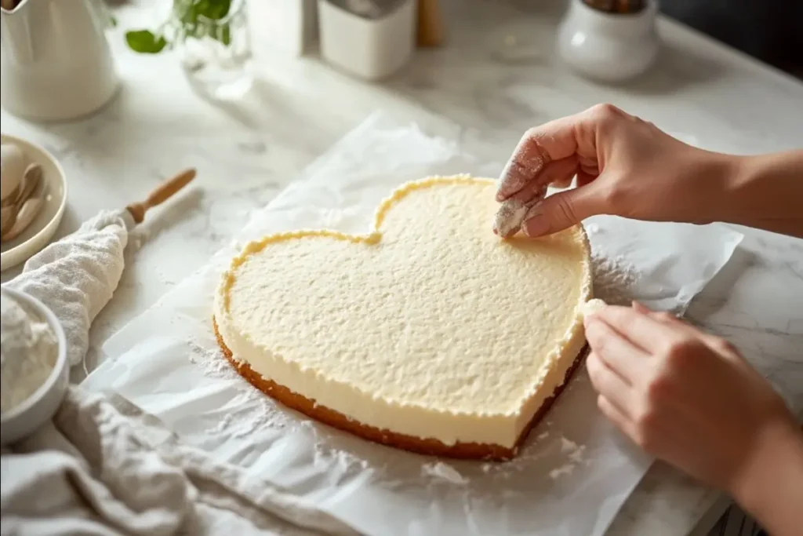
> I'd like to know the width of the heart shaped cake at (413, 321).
It measures about 27.0 cm.
